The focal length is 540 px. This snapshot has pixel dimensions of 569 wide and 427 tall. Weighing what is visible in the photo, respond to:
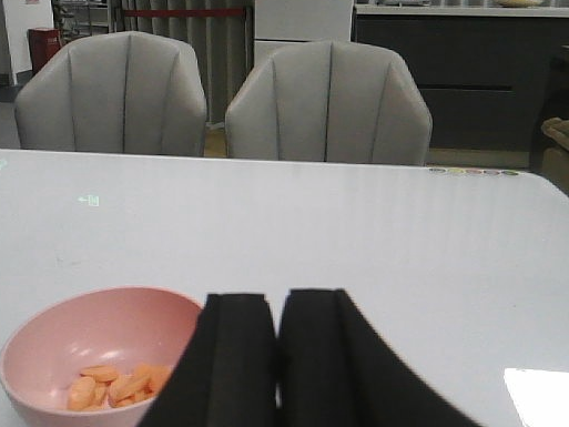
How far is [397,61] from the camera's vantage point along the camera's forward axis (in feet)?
4.247

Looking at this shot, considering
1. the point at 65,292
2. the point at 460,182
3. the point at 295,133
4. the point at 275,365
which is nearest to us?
the point at 275,365

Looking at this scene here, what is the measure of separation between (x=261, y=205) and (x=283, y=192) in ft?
0.194

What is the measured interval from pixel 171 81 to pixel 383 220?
0.824 m

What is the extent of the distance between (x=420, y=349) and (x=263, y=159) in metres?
0.894

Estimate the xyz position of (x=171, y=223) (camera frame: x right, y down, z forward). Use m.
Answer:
(-0.141, 0.012, 0.676)

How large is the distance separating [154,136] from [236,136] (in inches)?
10.06

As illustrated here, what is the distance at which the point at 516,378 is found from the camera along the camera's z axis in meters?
0.433

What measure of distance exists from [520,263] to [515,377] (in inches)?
8.13

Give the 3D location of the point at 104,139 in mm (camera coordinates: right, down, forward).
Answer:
(-471, -194, 1408)

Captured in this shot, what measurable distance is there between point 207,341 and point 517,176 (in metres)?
0.877

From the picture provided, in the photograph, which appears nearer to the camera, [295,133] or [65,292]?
[65,292]

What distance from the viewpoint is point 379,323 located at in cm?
49.2

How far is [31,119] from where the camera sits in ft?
4.286

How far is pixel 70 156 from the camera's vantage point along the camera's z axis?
916 mm

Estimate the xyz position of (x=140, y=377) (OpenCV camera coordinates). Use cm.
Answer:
(-10.1, 11.5, 38.8)

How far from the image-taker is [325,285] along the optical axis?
548mm

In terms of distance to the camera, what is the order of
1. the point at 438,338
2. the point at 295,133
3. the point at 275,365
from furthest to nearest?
the point at 295,133
the point at 438,338
the point at 275,365

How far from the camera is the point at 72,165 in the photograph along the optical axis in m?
0.872

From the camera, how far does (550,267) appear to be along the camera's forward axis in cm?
60.3

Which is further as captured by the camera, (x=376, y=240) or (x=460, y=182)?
(x=460, y=182)

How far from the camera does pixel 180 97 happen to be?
1311mm

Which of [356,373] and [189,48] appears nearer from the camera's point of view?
[356,373]
